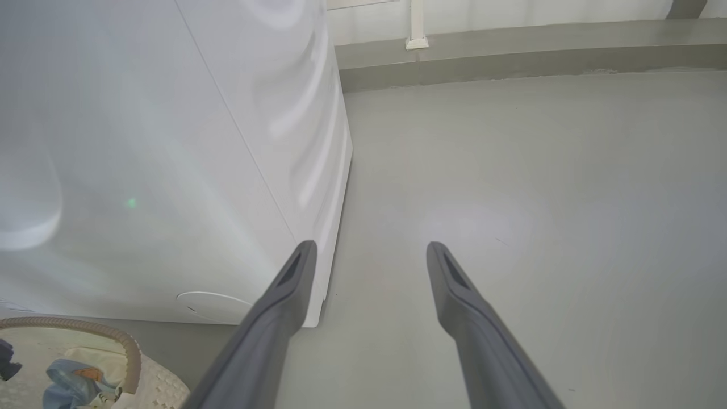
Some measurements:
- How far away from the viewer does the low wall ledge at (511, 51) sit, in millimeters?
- 743 millimeters, roughly.
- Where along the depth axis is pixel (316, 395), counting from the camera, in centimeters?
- I'd say 32.9 centimeters.
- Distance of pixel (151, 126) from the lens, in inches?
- Its depth is about 5.4 inches.
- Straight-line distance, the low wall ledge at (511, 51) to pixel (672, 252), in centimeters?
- About 61.0 centimeters, straight-line.
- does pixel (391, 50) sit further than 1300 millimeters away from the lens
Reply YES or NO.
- NO
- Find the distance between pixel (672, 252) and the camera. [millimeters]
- I'd estimate 370 millimeters.
